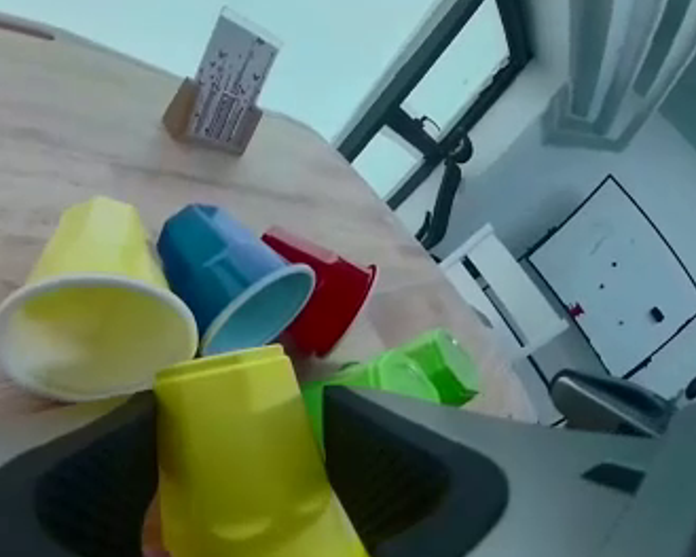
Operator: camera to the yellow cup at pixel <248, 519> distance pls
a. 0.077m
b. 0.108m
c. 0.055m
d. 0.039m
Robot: a
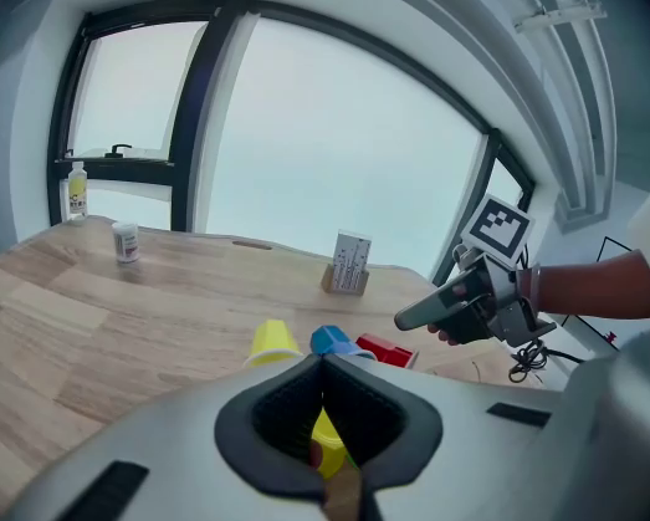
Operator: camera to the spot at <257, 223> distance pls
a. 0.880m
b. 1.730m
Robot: a
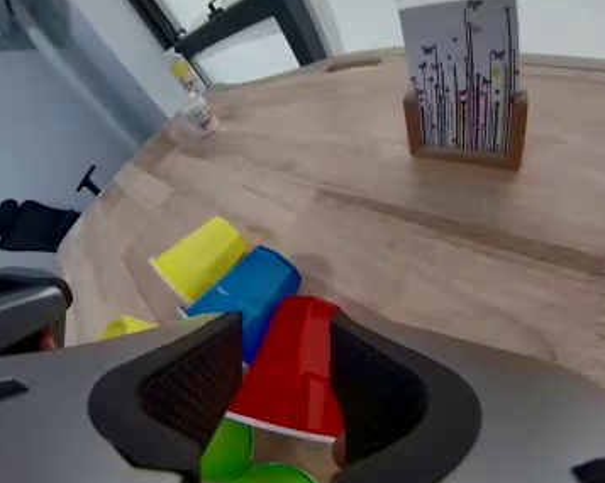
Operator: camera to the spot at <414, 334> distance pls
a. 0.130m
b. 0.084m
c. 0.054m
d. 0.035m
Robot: b
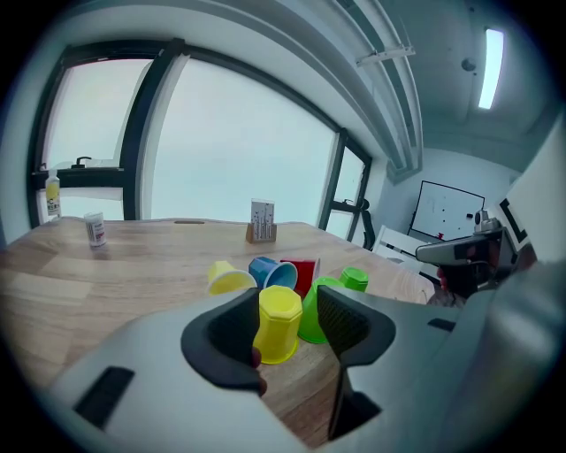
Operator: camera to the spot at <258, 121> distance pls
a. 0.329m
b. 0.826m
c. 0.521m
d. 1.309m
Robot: b
